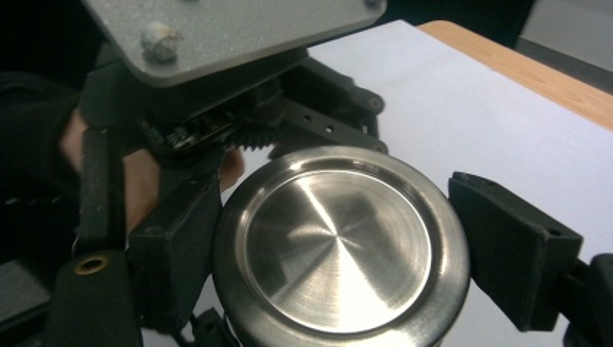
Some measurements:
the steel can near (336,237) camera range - 3.1 inches
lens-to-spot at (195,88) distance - 3.2 inches
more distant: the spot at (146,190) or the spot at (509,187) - the spot at (509,187)
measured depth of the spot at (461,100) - 14.8 inches
